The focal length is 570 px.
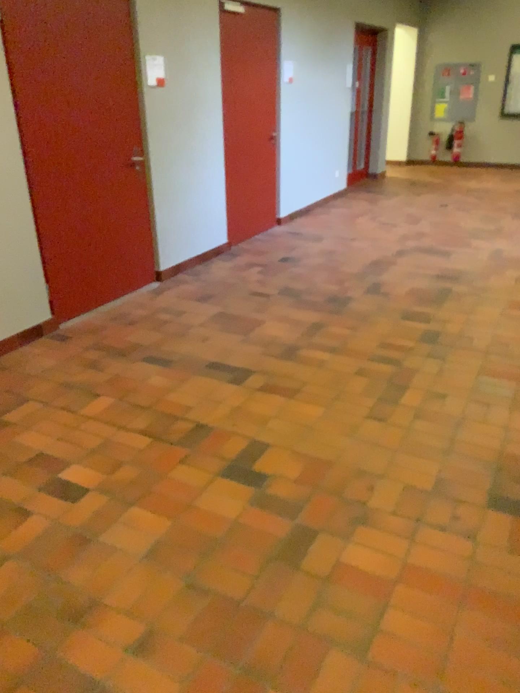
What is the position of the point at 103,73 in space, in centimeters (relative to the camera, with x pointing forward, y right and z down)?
(389, -107, -183)

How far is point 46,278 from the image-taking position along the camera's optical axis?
3686 millimetres

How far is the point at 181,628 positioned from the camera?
172 cm

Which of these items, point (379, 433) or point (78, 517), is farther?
point (379, 433)

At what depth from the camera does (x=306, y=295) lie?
445 cm

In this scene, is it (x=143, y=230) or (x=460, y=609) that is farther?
(x=143, y=230)

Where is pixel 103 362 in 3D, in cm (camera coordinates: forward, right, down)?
(342, -94, 14)

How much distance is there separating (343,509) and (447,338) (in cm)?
183

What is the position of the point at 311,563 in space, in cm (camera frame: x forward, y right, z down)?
(194, 18, 77)

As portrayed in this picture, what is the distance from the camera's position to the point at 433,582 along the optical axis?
1.86m

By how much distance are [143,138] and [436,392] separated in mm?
2985

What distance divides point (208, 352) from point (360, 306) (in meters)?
1.30

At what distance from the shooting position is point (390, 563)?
76.3 inches

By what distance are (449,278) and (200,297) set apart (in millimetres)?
2081

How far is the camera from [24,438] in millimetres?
2680

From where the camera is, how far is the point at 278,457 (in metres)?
2.52

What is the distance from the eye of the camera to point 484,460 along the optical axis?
247 cm

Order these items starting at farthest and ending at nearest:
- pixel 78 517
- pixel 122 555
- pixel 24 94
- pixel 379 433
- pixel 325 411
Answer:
1. pixel 24 94
2. pixel 325 411
3. pixel 379 433
4. pixel 78 517
5. pixel 122 555

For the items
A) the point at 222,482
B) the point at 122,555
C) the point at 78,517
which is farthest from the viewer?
the point at 222,482

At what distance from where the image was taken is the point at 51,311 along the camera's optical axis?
12.4 feet

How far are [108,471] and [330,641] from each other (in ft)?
3.92

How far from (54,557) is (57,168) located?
2.58 metres
